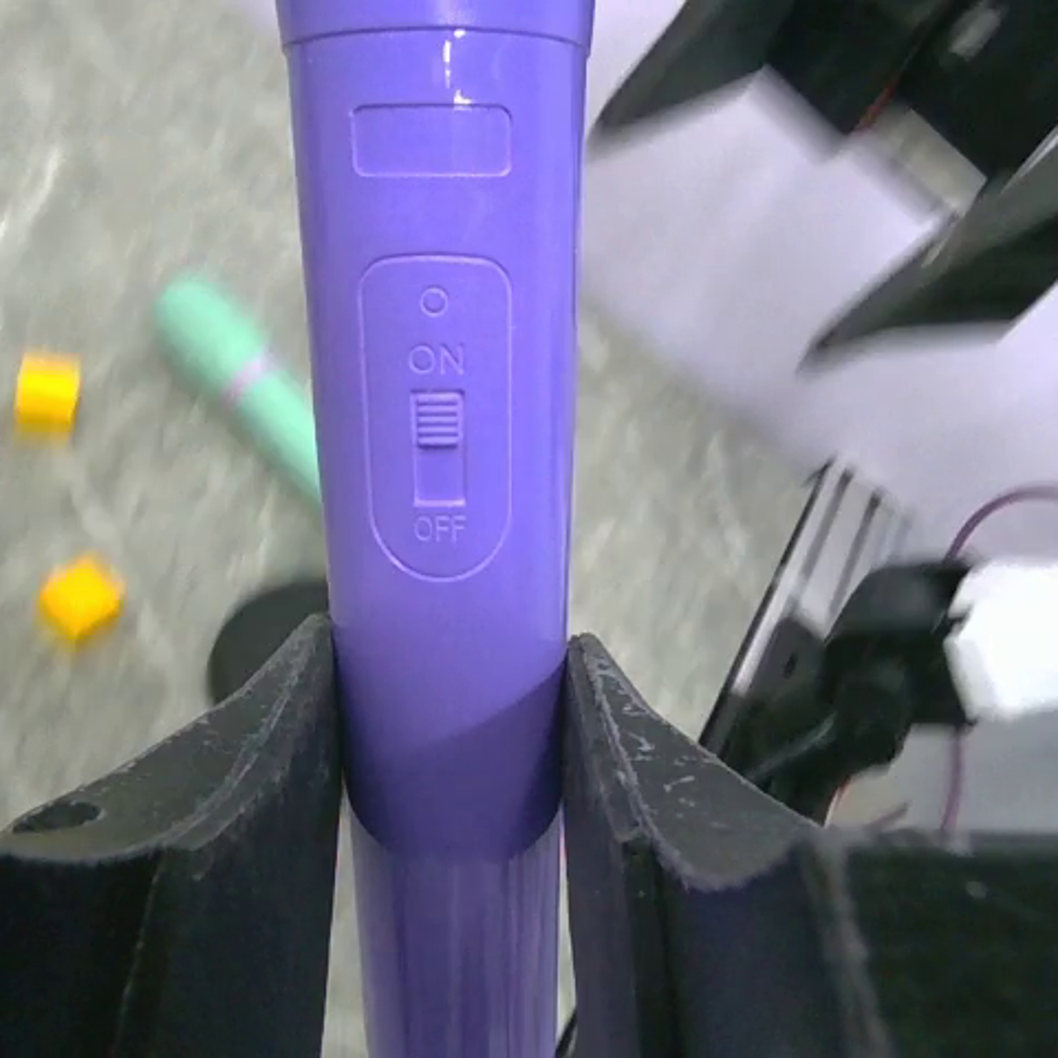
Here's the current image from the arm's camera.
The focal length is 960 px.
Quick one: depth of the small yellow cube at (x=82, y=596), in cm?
39.5 centimetres.
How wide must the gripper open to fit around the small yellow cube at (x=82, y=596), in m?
0.032 metres.
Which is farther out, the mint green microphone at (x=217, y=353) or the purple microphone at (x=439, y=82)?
The mint green microphone.
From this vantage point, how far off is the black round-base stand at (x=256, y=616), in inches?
17.6 inches.
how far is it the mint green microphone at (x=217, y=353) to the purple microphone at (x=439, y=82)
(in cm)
41.3 centimetres.
